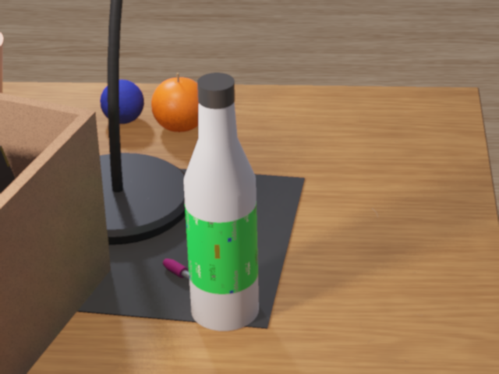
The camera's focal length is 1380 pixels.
(1) Tell me: the ball at (127, 101) or pixel (210, 156), which is nearer the camera?
Solution: pixel (210, 156)
(2) i need the depth for the plug at (176, 268)
(in m)
Solution: 1.26
(3) I need to know if the bottle at (221, 214) is closer than 1.8 meters to the camera.
Solution: Yep.
(4) Distance of pixel (27, 255) from camera < 0.5 meters?
Solution: Nope.
(5) Work out how far pixel (219, 315) is from the camera's viewpoint. (in m)
Solution: 1.19
(6) hey which is further back, pixel (273, 64) or pixel (1, 115)
Solution: pixel (273, 64)
